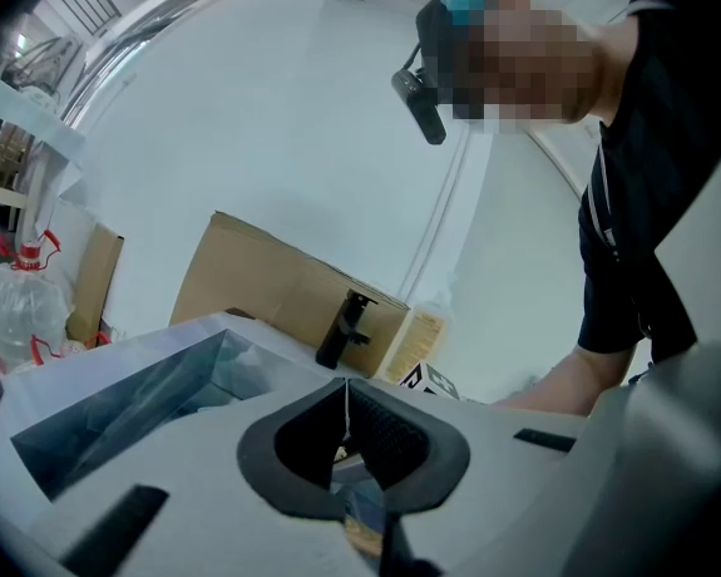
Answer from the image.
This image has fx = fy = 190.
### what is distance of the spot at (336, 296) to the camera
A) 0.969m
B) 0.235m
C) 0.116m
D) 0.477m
D

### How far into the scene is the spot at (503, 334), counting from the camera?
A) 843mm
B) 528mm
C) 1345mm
A

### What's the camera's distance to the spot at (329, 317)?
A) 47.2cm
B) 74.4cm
A

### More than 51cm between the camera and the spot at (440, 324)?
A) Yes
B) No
B

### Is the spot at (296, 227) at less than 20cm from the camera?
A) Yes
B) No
B

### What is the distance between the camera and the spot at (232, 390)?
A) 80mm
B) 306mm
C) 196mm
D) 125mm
B

